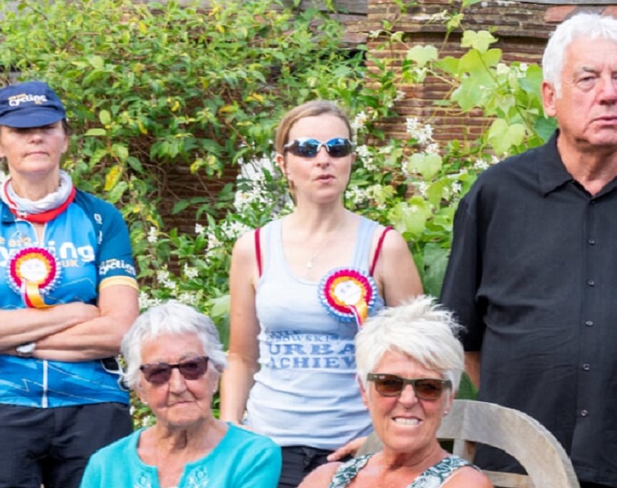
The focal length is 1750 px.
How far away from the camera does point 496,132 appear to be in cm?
549

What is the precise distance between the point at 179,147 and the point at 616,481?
175 inches

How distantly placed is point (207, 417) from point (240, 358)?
423mm

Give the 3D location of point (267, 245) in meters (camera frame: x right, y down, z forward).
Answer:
(-0.11, 0.00, 4.56)

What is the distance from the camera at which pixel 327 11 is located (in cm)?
831

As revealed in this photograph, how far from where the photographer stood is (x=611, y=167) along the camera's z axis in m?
3.86

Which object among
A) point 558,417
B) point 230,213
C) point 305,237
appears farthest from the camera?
point 230,213

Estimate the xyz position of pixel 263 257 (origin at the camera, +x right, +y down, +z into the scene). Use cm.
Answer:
(-12, 4, 455)

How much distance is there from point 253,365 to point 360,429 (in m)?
0.40

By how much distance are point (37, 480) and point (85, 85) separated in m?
3.25

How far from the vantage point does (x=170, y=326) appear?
422 cm

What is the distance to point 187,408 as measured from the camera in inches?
165

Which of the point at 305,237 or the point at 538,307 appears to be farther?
the point at 305,237

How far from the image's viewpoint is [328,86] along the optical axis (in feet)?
25.2

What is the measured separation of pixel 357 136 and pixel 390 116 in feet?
0.75

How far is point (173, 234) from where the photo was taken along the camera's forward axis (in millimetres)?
7358

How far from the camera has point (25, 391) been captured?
498cm

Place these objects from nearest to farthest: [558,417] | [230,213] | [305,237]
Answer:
[558,417] → [305,237] → [230,213]

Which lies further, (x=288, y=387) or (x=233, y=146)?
(x=233, y=146)

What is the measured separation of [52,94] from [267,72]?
3292 millimetres

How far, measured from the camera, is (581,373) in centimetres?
378

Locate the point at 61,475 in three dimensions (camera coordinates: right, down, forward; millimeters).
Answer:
(-715, 669, 5045)

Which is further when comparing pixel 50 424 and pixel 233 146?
pixel 233 146
